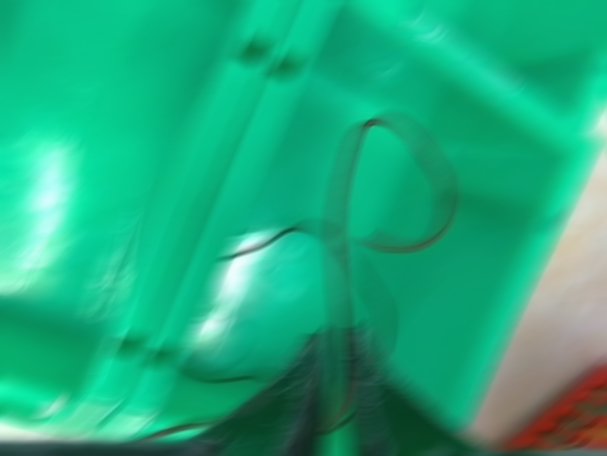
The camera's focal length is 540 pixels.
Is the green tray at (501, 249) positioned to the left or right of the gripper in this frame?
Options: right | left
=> right
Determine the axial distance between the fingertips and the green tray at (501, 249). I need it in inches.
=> 2 in
